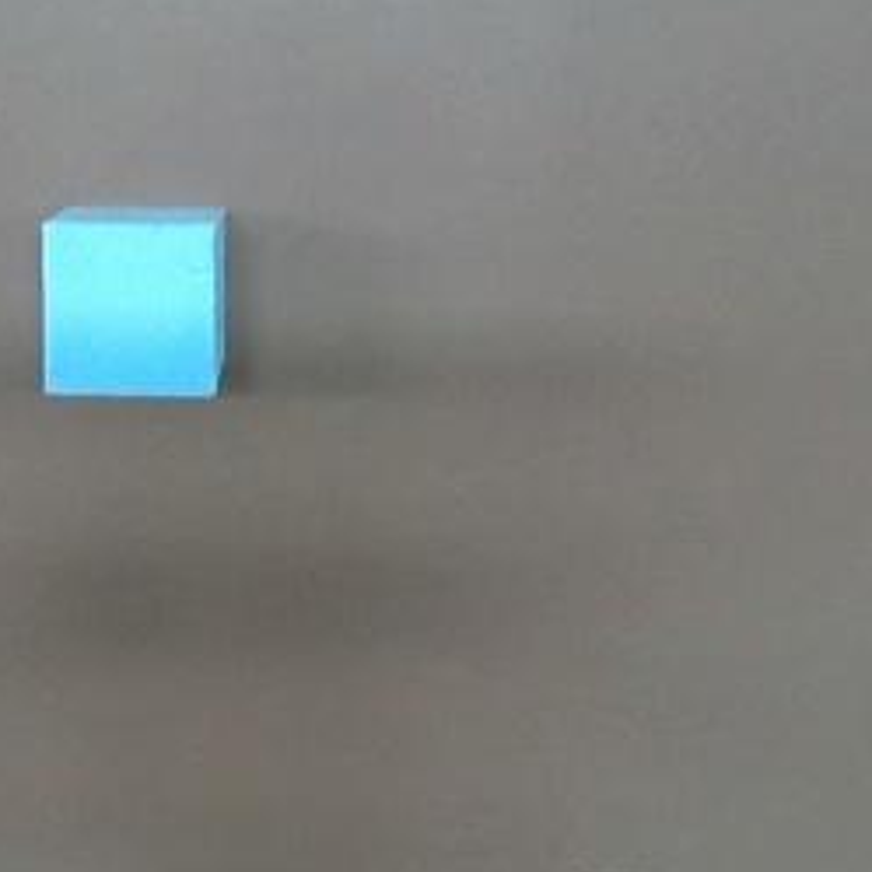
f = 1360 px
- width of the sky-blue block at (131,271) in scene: 6.1 cm
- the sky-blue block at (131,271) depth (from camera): 46.2 cm
